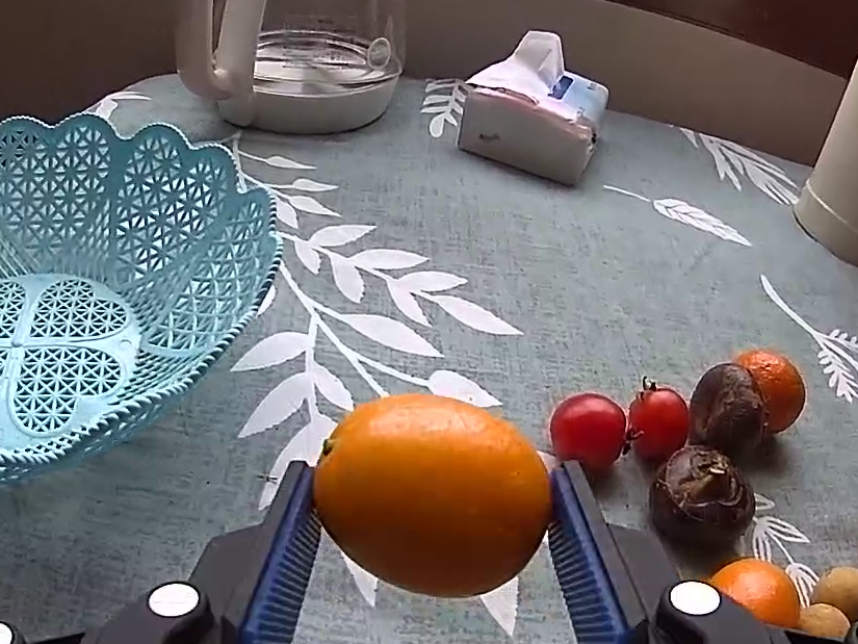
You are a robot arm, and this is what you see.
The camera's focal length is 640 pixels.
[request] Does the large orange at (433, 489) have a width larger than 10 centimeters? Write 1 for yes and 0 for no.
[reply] 0
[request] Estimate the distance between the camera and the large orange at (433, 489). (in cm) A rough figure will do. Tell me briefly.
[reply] Maybe 10 centimeters.
